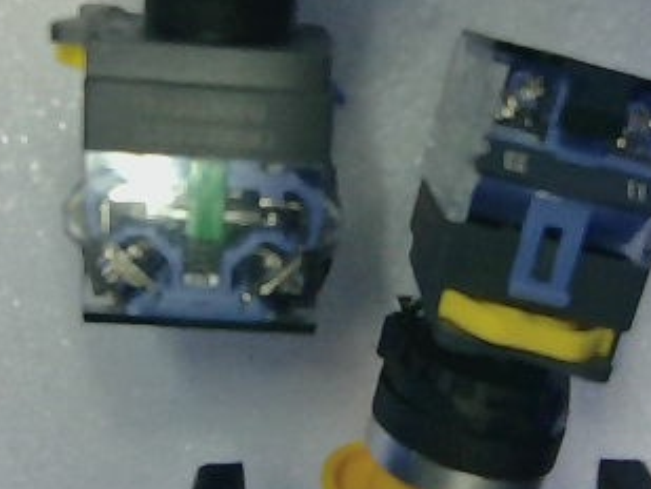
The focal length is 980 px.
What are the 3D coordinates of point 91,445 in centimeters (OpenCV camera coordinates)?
(-4.0, 3.5, 17.3)

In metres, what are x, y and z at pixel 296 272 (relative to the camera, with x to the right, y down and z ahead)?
(-0.004, 0.004, 0.138)

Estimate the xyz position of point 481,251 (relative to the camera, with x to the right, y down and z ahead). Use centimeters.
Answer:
(2.1, 0.1, 13.4)

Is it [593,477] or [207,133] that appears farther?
[593,477]

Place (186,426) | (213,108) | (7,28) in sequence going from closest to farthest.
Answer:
(213,108), (7,28), (186,426)

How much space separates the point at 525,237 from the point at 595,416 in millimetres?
59

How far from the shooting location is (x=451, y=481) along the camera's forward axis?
5.71 inches

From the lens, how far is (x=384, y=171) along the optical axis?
163 millimetres

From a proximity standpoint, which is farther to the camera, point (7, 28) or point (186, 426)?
point (186, 426)

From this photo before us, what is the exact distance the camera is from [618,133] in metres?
0.131

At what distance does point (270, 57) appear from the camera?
12.7 cm

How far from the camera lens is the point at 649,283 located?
171 millimetres

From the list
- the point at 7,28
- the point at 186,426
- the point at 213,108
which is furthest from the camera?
the point at 186,426

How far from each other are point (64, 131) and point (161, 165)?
0.114 feet

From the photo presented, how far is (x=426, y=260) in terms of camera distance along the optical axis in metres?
0.143

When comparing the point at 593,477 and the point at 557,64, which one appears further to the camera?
the point at 593,477

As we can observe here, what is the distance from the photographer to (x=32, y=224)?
0.161m

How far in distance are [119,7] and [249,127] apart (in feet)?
0.129

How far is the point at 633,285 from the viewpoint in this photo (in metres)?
0.135

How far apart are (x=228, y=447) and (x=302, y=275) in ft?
0.163

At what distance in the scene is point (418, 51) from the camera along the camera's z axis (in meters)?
0.157

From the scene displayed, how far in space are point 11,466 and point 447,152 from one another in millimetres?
94

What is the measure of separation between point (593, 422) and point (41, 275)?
0.328 ft
